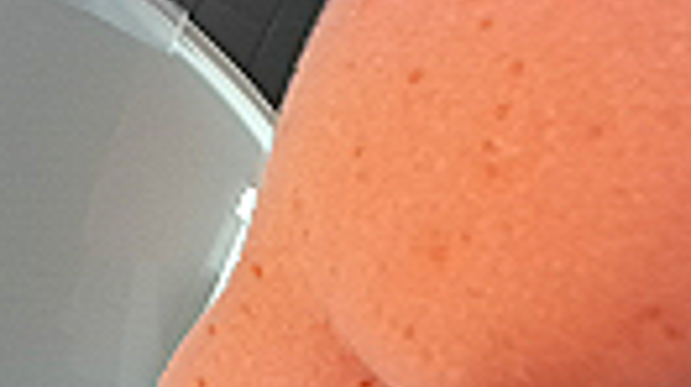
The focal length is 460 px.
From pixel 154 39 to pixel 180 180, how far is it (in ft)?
0.239

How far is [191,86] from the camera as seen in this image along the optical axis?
0.783ft

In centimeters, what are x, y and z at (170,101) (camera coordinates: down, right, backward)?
(-4.7, -9.0, -23.7)

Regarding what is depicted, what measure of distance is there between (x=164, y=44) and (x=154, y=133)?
0.045m

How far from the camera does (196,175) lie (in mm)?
254

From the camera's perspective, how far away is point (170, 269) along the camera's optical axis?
261 millimetres

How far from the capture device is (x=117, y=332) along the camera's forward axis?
25.6 centimetres

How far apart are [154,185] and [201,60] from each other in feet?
0.232

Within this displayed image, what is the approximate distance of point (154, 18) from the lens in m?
0.214

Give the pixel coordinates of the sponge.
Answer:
(547, 196)

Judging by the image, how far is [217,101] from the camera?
9.73 inches

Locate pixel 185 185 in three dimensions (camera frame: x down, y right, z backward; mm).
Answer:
(-4, -87, -252)

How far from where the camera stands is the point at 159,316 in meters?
0.264

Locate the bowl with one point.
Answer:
[60, 232]

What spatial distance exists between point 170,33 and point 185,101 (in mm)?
35

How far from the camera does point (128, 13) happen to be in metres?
0.212
